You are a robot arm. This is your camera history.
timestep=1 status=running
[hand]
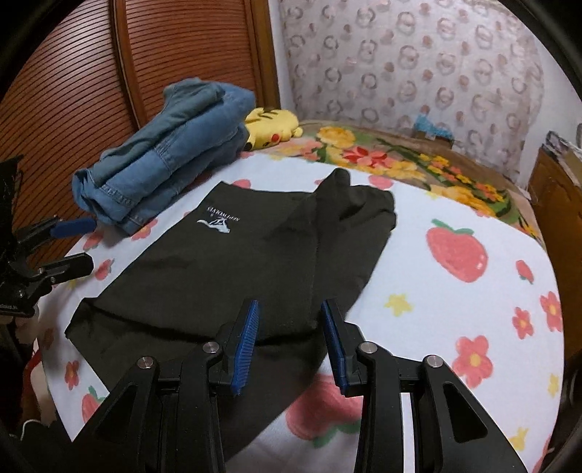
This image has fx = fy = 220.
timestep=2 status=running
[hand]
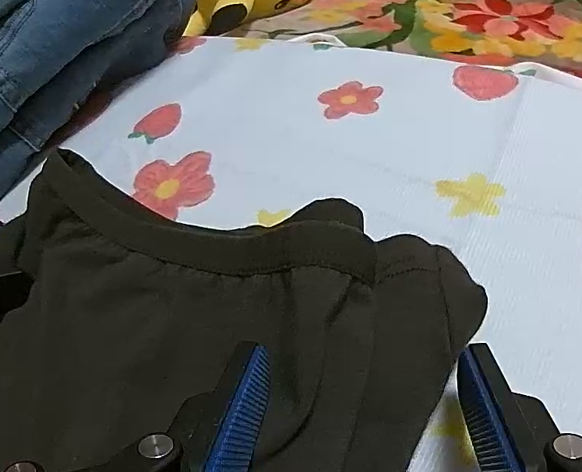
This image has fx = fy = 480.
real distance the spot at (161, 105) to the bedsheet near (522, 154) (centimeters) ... 22.0
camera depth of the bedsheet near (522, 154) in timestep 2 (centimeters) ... 20.3
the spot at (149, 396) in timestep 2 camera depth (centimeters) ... 15.5
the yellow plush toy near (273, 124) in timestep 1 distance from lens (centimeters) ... 92.2
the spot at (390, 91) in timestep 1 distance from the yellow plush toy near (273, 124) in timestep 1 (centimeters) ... 128.6
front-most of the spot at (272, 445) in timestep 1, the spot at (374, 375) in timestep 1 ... spot at (374, 375) in timestep 1
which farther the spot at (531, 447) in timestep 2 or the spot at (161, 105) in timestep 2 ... spot at (161, 105) in timestep 2
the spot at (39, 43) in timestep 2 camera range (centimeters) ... 26.1
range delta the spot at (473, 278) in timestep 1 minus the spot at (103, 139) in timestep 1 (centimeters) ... -33.4
